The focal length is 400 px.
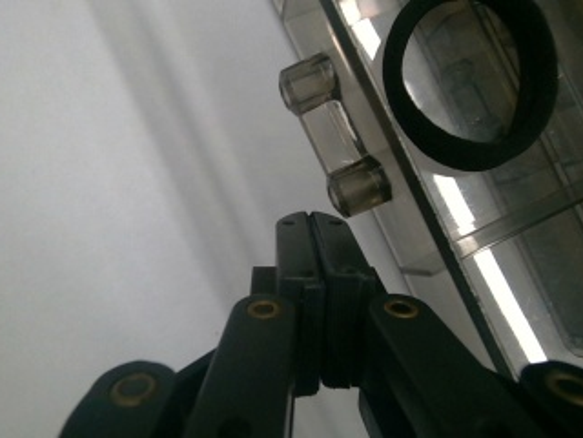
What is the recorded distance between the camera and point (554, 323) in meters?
0.18

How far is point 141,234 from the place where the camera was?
152 mm

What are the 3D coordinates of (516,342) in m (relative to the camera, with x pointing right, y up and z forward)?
(0.097, -0.053, 0.174)

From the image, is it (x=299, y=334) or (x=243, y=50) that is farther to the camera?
(x=243, y=50)

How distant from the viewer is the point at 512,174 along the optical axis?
0.541 ft

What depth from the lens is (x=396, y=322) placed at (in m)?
0.07

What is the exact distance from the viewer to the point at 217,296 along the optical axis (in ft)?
0.51

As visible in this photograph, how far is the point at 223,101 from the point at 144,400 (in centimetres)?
13.3

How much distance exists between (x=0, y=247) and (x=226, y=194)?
87 millimetres

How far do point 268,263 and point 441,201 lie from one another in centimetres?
8.0

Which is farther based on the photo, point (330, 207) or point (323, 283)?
point (330, 207)

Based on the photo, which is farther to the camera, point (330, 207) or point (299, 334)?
point (330, 207)

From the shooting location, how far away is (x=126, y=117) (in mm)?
155

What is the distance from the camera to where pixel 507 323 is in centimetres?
17.4

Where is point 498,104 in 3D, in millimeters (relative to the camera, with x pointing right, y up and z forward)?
(79, 44, 154)

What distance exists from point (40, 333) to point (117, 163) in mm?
70

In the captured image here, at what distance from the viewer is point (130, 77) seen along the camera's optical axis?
157 millimetres
